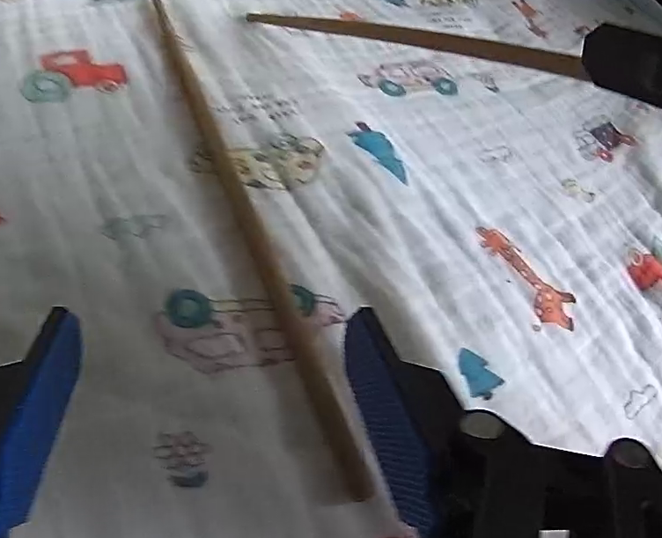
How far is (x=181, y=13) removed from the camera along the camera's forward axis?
0.776 ft

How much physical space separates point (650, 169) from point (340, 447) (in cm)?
24.7

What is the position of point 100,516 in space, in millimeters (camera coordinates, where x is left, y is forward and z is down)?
(52, 115, 63)

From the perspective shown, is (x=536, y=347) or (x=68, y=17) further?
(x=68, y=17)

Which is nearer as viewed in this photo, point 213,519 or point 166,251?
point 213,519

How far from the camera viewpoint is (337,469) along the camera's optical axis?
0.14 meters

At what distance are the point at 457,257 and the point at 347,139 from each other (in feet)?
0.21

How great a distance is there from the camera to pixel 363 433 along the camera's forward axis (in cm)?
14.9

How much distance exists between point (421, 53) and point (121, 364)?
0.732ft

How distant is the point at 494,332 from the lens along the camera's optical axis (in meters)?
0.18

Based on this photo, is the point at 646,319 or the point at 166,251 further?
the point at 646,319

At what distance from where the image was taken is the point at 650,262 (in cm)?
22.9

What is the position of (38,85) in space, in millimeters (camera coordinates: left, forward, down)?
(116, 186, -72)

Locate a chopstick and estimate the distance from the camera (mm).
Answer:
(252,227), 175 mm

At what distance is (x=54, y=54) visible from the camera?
0.649 ft

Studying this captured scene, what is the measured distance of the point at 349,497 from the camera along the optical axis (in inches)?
5.41

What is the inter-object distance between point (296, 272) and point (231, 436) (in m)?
0.06

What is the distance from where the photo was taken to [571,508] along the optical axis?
7.6cm
